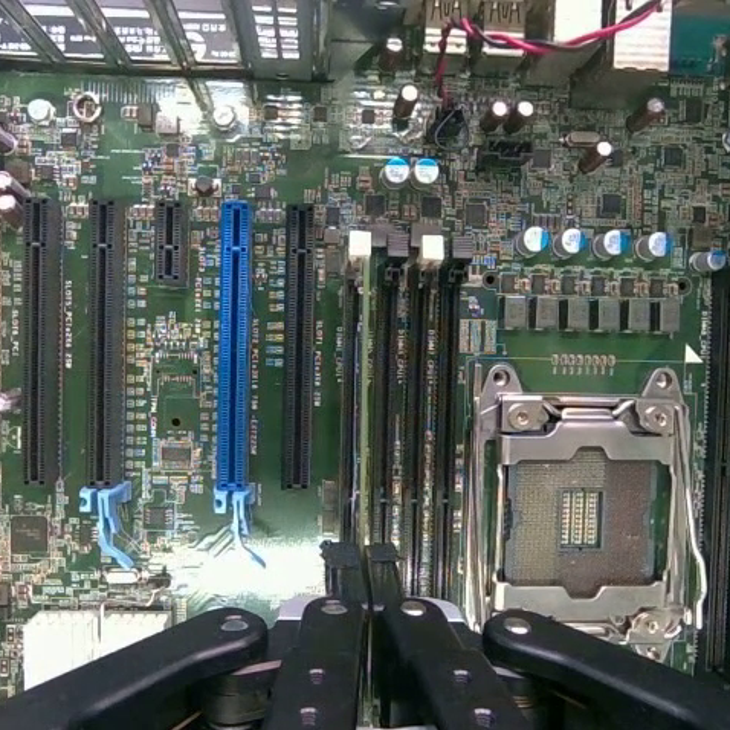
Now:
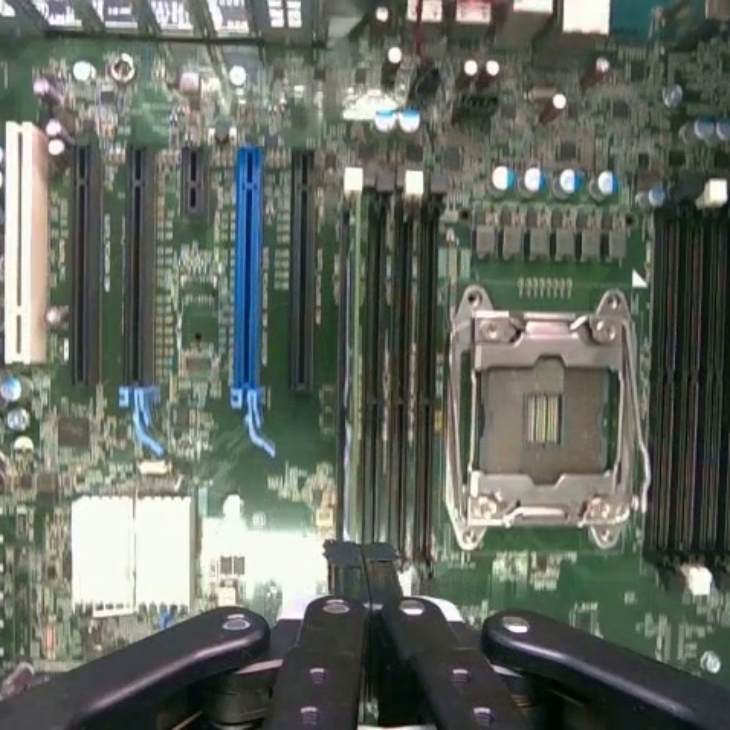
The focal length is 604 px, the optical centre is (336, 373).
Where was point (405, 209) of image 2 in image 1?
[421, 276]
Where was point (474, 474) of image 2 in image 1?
[499, 584]
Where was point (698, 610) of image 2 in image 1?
out of view
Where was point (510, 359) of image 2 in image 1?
[544, 451]
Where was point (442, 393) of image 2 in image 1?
[462, 488]
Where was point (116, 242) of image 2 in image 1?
[79, 311]
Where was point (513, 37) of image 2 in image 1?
[550, 71]
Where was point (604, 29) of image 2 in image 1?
[663, 66]
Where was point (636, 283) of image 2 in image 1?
[689, 359]
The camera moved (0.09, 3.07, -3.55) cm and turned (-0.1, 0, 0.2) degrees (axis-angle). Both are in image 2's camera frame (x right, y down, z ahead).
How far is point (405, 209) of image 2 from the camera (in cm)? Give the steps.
Same point in image 1: (421, 276)
Lens distortion: small
Corrected for the turn = (421, 276) rotated by (0.1, 0, -0.2) degrees = (421, 275)
Parallax in y = 275 − 209 = 66 px
Pixels from centre = 275 − 373 = -98 px
Depth = (focal length × move down − pixels from centre × move ahead) ÷ parallax = (604 × 3.07 − (-98) × (-3.55)) ÷ 66 = (1854.28 − 347.9) ÷ 66 = 1506.38 ÷ 66 = 22.8 cm
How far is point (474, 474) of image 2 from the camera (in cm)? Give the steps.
Same point in image 1: (499, 584)
Lens distortion: small
Corrected for the turn = (499, 584) rotated by (0.1, 0, -0.2) degrees = (500, 582)
Parallax in y = 582 − 474 = 108 px
Pixels from centre = 582 − 373 = 209 px
Depth = (focal length × move down − pixels from centre × move ahead) ÷ parallax = (604 × 3.07 − 209 × (-3.55)) ÷ 108 = (1854.28 − (-741.95)) ÷ 108 = 2596.23 ÷ 108 = 24.0 cm
